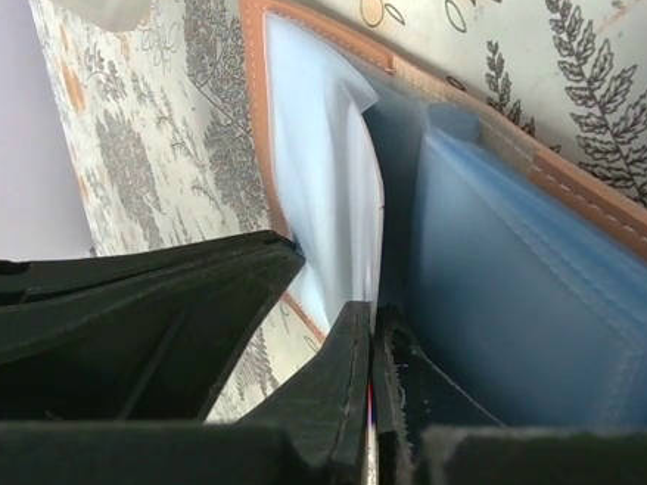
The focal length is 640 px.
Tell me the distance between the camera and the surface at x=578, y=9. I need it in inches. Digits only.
3.5
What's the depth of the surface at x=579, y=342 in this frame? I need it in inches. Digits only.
3.7
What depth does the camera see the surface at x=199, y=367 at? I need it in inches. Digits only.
7.8
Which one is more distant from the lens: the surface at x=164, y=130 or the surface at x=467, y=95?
surface at x=164, y=130
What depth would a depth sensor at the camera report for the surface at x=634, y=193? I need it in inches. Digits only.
3.5
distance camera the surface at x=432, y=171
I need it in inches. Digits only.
4.7
